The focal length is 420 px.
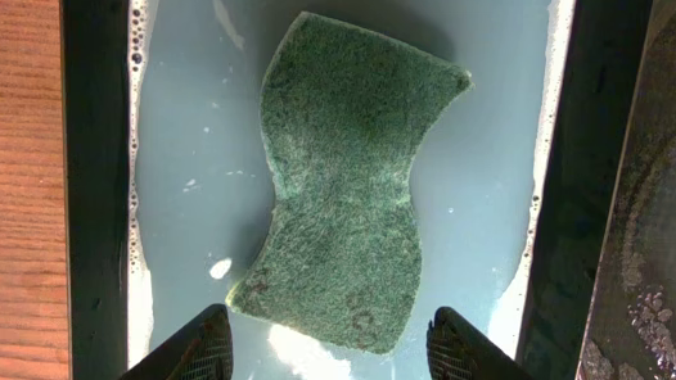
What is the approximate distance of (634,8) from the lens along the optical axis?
14.2cm

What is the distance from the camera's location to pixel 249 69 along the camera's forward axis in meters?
0.163

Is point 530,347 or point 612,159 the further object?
point 530,347

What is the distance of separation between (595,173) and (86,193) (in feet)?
0.600

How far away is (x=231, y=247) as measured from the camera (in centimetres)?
17.8

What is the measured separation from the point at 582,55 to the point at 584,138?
3.3 cm

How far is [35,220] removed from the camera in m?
0.173

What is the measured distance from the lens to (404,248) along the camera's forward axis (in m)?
0.160

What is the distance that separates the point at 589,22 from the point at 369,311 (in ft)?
0.458

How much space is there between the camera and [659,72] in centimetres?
18.0

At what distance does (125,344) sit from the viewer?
179 millimetres

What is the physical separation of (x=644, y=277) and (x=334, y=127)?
0.169 m

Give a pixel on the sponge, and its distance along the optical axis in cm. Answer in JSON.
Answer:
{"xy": [346, 180], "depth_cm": 15.2}

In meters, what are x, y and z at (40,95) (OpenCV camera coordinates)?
(-0.119, -0.038, 0.163)

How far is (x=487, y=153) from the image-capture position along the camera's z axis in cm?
17.6

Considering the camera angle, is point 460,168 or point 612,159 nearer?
point 612,159

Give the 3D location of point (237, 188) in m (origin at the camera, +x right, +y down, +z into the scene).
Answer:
(-0.042, -0.001, 0.173)
